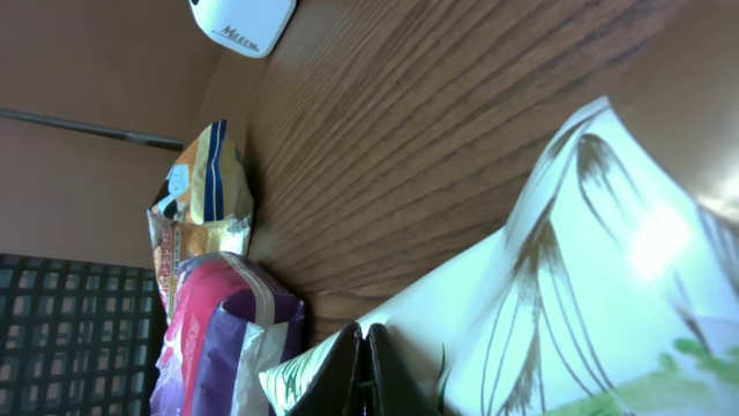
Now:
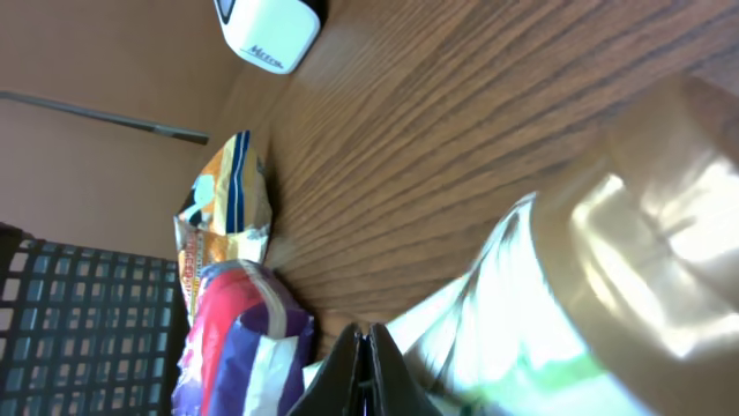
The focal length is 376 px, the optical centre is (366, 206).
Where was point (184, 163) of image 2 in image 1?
[158, 169]
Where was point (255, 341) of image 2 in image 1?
[241, 330]
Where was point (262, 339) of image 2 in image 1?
[249, 327]
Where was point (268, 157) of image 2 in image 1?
[247, 147]
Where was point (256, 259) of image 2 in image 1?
[239, 251]
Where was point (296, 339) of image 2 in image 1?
[286, 325]
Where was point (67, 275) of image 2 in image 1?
[33, 289]
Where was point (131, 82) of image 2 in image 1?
[98, 86]
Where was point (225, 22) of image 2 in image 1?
[195, 3]
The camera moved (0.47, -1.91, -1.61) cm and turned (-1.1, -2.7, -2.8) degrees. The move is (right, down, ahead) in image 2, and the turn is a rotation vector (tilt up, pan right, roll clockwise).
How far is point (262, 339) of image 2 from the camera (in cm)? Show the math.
Same point in image 1: (249, 327)
Lens distortion: small
Corrected for the turn = (249, 327) rotated by (1.1, 2.7, 2.8) degrees = (263, 312)
Parallax in y = 312 − 339 = -27 px
Pixels from centre = 312 − 206 = 106 px
Depth = (focal length × move down − pixels from centre × move ahead) / parallax = (376 × (-1.91) − 106 × (-1.61)) / (-27) = (-718.16 − (-170.66)) / (-27) = -547.5 / (-27) = 20.3 cm
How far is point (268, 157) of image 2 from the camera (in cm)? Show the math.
Same point in image 1: (247, 147)
Lens distortion: small
Corrected for the turn = (247, 147) rotated by (1.1, 2.7, 2.8) degrees = (269, 135)
Parallax in y = 135 − 157 = -22 px
Pixels from centre = 135 − 206 = -71 px
Depth = (focal length × move down − pixels from centre × move ahead) / parallax = (376 × (-1.91) − (-71) × (-1.61)) / (-22) = (-718.16 − 114.31) / (-22) = -832.47 / (-22) = 37.8 cm
